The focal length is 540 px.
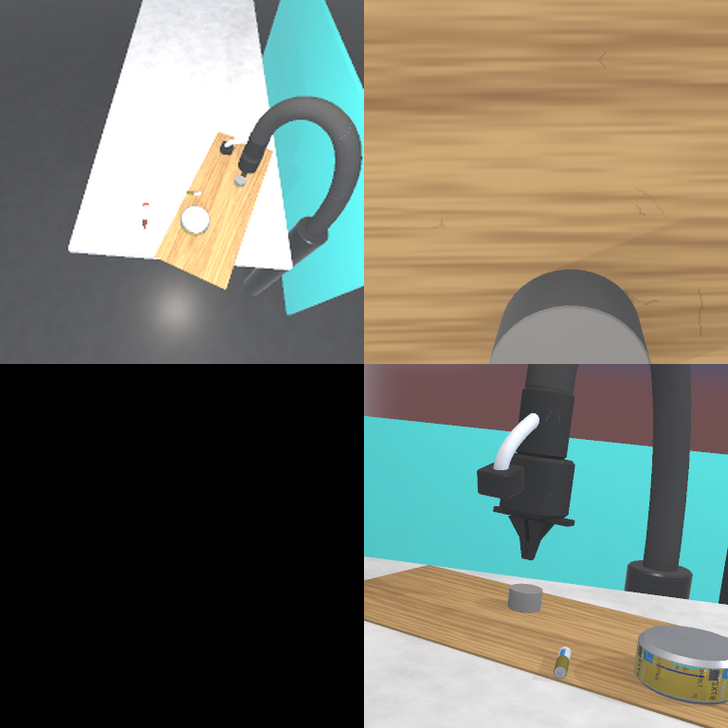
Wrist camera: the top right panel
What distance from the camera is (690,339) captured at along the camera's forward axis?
0.134m

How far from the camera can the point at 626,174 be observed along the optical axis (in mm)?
126

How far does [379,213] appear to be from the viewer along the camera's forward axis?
131mm

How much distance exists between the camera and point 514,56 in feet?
0.401

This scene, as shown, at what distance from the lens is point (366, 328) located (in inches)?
5.42

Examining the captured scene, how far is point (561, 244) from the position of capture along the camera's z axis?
5.14 inches

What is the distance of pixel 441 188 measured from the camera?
129 mm

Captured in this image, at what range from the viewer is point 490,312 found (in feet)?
0.444

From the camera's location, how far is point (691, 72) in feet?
0.396
